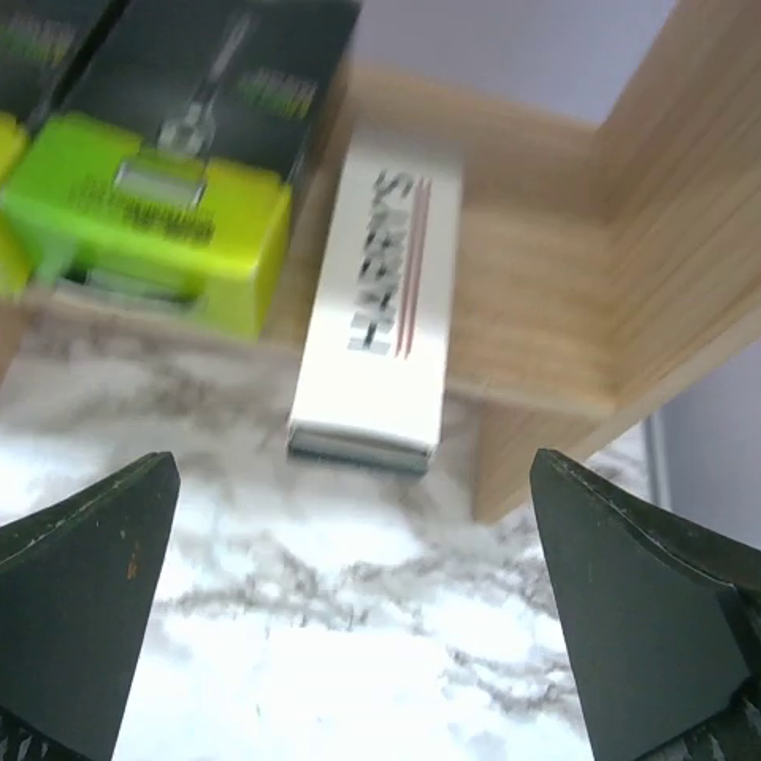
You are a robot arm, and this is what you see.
How far is the white box at pixel (367, 408) laterally from where the fingertips are?

With respect to the gripper tips, the lateral displacement of the white box at pixel (367, 408) is 0.3 centimeters to the right.

Project the fingertip-to-white box at pixel (367, 408) vector onto the approach axis: how long is it?

The white box at pixel (367, 408) lies ahead of the gripper tips, along the gripper axis, by 6.2 centimeters.

